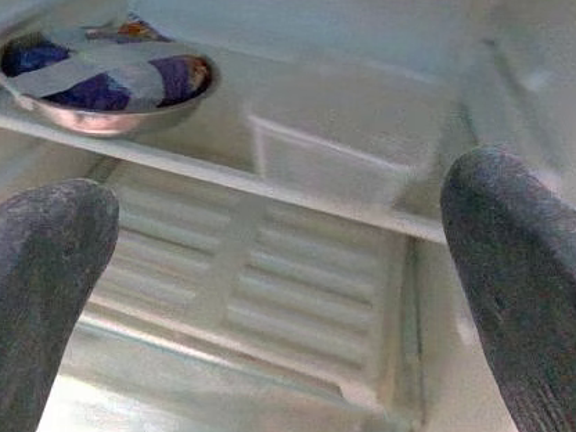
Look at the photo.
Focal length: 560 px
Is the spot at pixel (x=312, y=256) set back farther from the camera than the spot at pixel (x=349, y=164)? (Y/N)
Y
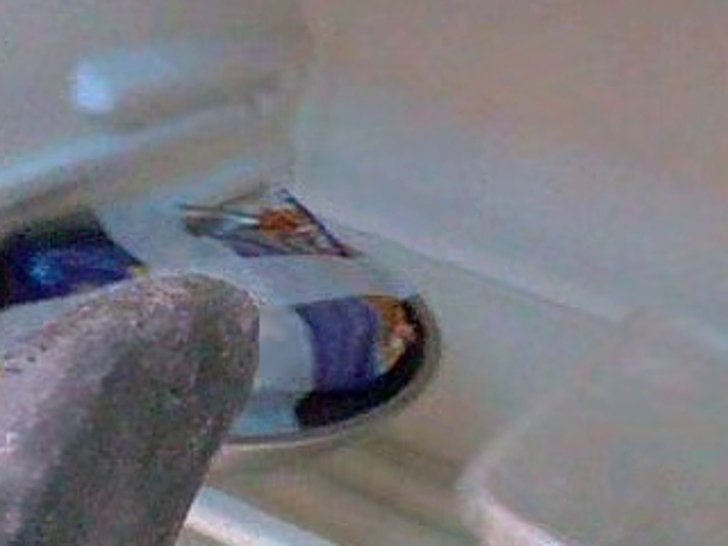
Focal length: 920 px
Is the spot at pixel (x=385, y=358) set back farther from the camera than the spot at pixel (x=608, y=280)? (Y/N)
N
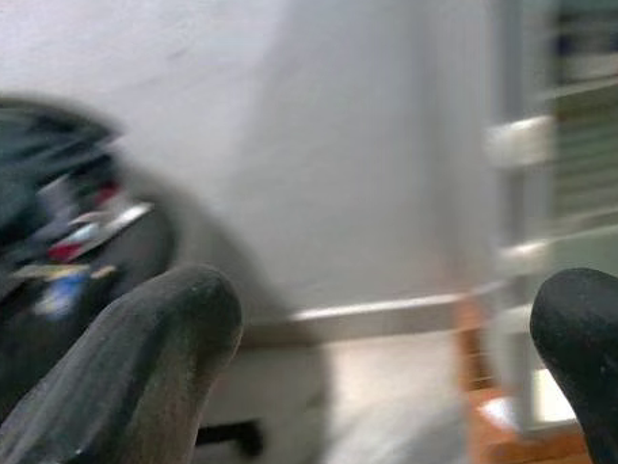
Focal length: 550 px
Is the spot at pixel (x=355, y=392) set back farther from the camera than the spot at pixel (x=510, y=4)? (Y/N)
Y
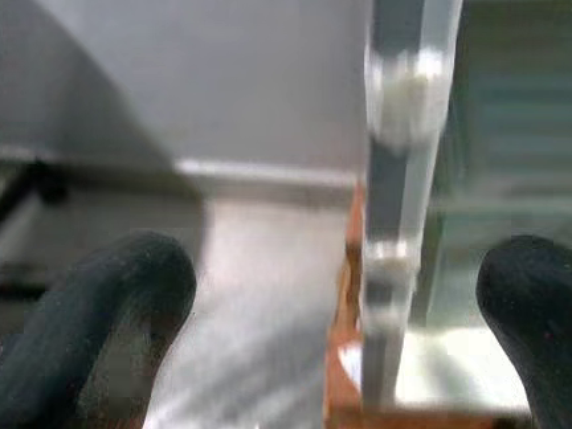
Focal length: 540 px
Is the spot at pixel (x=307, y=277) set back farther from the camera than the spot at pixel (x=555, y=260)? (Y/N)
Y
